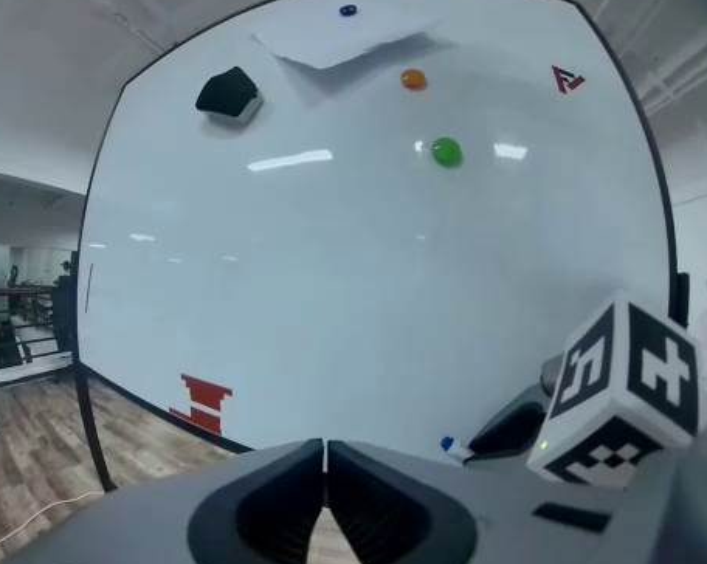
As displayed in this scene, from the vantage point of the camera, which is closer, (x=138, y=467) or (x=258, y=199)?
(x=258, y=199)

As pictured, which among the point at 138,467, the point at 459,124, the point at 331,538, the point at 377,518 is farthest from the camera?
the point at 138,467

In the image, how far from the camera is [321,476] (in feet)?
0.273

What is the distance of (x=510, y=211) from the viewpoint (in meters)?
0.235

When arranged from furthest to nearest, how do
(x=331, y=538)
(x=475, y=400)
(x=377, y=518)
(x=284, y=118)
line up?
(x=331, y=538) > (x=284, y=118) > (x=475, y=400) > (x=377, y=518)

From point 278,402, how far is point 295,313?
0.117 meters

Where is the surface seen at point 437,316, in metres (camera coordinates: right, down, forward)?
(0.088, 0.034, 0.237)

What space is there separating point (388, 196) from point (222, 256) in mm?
225

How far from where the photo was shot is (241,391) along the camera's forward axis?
27.0 centimetres

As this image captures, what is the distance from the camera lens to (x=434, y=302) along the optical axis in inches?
9.43

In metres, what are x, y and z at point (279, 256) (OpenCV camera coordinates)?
(-0.088, -0.033, 0.276)

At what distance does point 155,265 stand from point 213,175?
17.9 centimetres

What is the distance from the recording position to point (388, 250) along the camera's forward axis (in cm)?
25.4

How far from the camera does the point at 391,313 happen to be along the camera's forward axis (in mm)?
246

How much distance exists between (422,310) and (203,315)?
289 mm

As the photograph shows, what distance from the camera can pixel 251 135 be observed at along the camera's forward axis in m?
0.305

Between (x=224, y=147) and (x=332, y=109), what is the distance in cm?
17.0

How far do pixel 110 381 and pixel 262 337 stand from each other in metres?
0.465

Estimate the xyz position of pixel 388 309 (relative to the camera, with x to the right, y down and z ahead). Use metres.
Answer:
(0.037, 0.028, 0.247)

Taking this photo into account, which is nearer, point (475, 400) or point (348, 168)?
point (475, 400)

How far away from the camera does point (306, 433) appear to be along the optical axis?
0.248 metres

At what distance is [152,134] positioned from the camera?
14.39 inches

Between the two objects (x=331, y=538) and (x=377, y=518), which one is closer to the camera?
(x=377, y=518)
